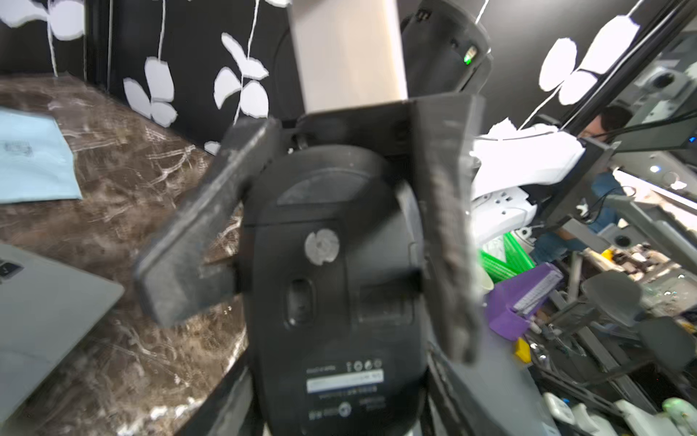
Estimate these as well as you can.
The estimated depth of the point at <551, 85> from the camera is 58.1cm.
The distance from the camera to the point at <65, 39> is 51.2cm.
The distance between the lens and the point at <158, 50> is 55.5cm.
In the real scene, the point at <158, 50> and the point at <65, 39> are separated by 16.9cm, point to point.
